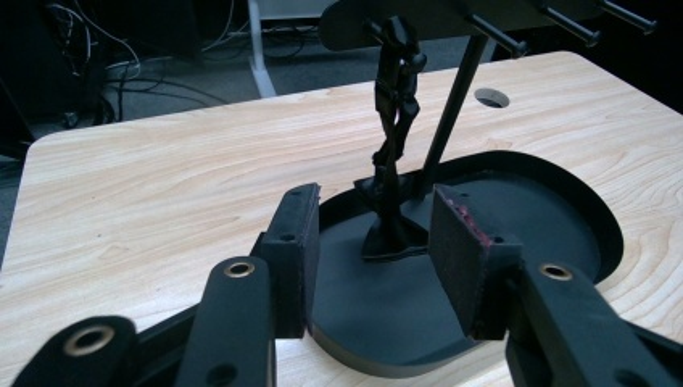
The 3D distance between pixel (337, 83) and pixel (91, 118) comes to 1.00 metres.
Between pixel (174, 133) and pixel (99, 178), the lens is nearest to pixel (99, 178).
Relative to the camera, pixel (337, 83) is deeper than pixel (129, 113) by 0.28 metres.
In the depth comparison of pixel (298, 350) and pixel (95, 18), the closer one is pixel (298, 350).
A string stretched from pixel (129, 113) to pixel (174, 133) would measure 1.18 metres.
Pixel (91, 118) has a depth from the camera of 1.29 metres.
